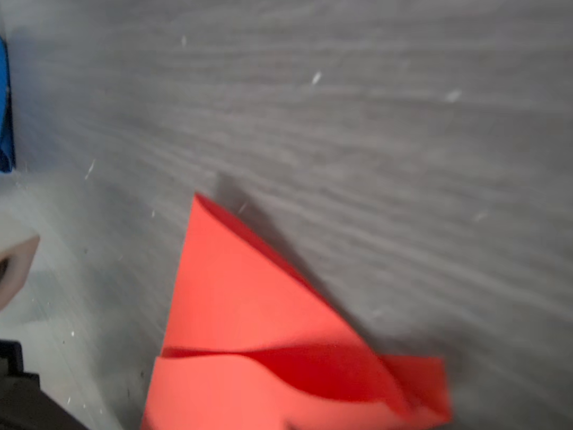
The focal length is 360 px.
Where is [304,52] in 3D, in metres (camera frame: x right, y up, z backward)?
(0.004, 0.036, -0.089)

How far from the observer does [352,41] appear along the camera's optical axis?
3.14 inches

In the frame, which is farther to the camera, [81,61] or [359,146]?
[81,61]

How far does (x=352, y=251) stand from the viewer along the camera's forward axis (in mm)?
79

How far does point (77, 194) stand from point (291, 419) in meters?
0.199

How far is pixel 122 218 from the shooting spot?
172 mm

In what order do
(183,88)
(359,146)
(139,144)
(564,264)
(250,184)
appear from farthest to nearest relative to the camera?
(139,144) > (183,88) > (250,184) > (359,146) > (564,264)

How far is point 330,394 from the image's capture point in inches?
3.11

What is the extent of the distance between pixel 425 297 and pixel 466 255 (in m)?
0.011

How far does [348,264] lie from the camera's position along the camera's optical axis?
80mm

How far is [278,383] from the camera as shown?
0.089m

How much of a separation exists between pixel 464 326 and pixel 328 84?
56mm

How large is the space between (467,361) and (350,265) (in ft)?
0.096

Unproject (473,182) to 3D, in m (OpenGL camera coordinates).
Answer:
(0.032, 0.005, -0.062)

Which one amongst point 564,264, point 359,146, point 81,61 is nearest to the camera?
point 564,264

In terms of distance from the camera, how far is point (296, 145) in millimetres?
91

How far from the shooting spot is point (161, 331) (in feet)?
0.478

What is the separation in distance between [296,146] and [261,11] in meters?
0.037

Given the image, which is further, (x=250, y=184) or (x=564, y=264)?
(x=250, y=184)

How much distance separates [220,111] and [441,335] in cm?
8.6

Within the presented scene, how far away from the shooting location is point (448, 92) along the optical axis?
0.213ft

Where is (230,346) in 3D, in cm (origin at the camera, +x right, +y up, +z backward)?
(-1.7, -3.7, -10.4)

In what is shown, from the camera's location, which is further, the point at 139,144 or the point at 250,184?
the point at 139,144
